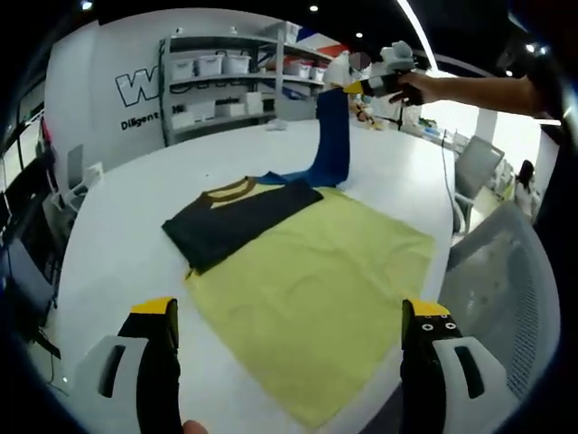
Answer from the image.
Input: Depth reading at the spot at pixel (x=324, y=164)? Give it in centimeters.
Output: 47.7 cm
Input: how far away is the spot at pixel (x=142, y=119) from the camera in this shot
Give it in centimeters.
Output: 162.8 cm
Input: Determine whether the spot at pixel (x=317, y=65) or the spot at pixel (x=220, y=318) is closer to the camera.
Output: The spot at pixel (x=220, y=318)
Input: Along the camera's viewing axis, how much farther is the spot at pixel (x=331, y=69) than the spot at pixel (x=192, y=180)? Give it in centimeters.
Output: 81.1 cm
